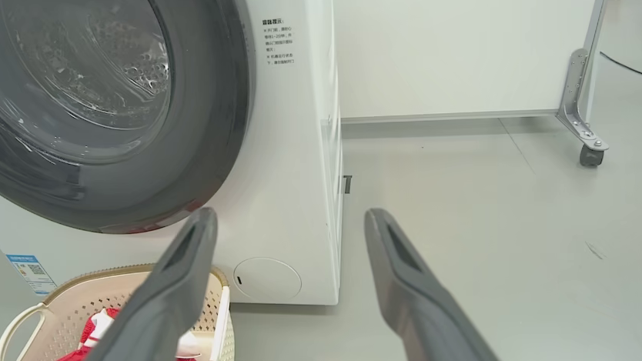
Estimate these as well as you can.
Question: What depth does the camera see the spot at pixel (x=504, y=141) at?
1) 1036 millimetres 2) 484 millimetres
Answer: 1) 1036 millimetres

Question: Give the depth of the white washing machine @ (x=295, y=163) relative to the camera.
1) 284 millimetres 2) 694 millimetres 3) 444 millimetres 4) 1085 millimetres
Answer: 3) 444 millimetres

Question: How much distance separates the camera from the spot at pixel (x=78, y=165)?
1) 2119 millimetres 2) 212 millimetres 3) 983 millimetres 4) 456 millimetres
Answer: 4) 456 millimetres

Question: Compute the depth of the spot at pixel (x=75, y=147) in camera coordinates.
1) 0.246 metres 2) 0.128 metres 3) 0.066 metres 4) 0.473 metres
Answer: 4) 0.473 metres

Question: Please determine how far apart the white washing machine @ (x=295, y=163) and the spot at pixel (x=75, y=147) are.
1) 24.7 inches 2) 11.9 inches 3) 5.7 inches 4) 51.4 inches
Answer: 2) 11.9 inches

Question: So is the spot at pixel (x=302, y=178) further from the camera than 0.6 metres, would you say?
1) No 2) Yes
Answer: 1) No

